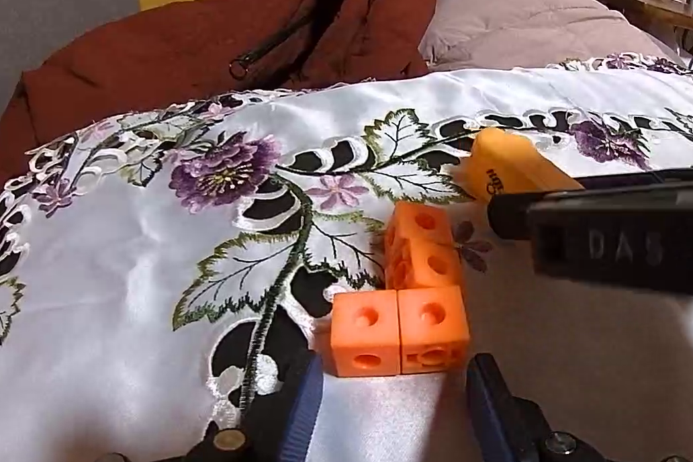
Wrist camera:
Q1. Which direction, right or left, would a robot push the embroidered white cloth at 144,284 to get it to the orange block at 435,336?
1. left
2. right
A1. 2.

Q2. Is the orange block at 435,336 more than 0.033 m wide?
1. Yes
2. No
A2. 2.

